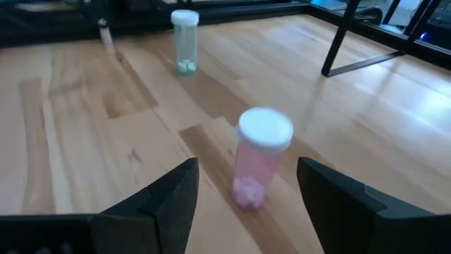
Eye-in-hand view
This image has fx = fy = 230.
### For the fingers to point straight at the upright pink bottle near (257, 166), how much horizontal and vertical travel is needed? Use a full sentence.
The lateral and vertical move bringing the gripper in line with the upright pink bottle near (257, 166) is 0.3 centimeters right and 0.3 centimeters down.

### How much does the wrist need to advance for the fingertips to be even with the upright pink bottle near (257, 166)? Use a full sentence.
Looking down the gripper's axis, the fingertips are behind the upright pink bottle near (257, 166) by 0.5 centimeters.

